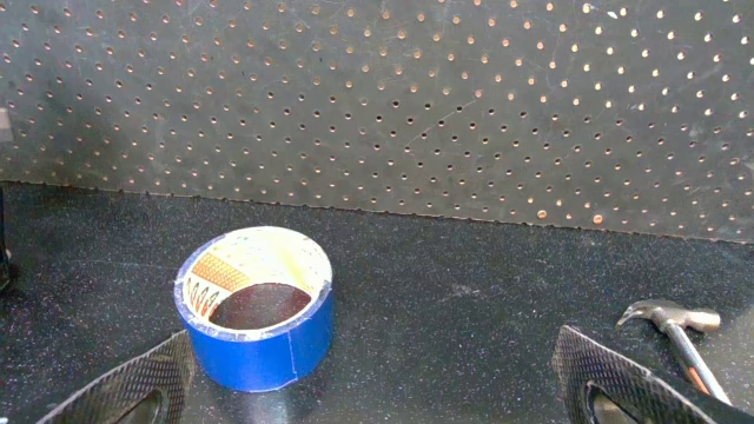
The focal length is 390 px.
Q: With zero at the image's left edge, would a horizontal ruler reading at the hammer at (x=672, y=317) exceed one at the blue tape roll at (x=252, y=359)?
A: yes
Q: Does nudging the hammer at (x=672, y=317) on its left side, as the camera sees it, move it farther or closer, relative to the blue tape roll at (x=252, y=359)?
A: farther
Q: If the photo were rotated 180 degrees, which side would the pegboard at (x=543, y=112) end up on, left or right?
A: left
